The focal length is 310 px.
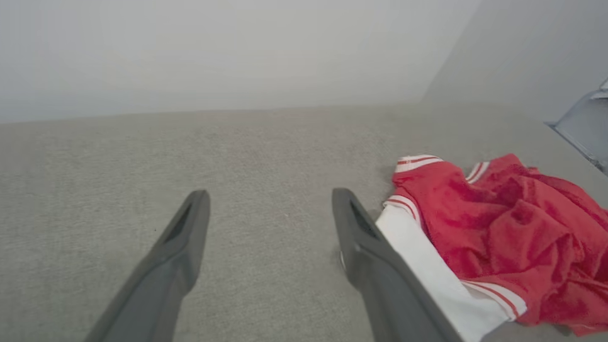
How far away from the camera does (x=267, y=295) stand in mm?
248

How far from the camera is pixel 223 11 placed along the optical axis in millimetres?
442

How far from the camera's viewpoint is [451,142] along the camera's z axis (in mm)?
451

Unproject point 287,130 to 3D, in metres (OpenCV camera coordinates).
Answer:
(-0.021, -0.051, 0.389)

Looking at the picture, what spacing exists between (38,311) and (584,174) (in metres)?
0.681

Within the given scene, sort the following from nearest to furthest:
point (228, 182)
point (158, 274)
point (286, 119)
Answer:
point (158, 274) → point (228, 182) → point (286, 119)

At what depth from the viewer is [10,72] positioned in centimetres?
37.4

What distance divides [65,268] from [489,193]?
0.400m

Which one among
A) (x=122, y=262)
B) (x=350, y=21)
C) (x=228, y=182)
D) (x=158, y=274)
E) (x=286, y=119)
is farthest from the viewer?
(x=350, y=21)

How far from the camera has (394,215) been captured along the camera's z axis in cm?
29.4

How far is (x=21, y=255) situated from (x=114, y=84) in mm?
316

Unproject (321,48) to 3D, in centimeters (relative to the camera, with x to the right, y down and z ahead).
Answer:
(3.2, -23.1, 57.2)

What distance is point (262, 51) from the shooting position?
0.524 metres

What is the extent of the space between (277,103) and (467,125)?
13.28 inches

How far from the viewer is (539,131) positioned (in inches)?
22.01

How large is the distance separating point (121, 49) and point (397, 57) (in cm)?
54.1

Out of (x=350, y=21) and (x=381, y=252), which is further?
(x=350, y=21)

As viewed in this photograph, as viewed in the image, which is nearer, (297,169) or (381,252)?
(381,252)

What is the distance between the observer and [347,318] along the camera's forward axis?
0.254m

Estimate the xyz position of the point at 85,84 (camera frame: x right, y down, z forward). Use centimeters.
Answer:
(-33.3, -13.1, 43.3)

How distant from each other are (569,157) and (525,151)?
0.096 metres

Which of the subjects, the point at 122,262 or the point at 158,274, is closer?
the point at 158,274

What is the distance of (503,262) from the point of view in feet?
0.935
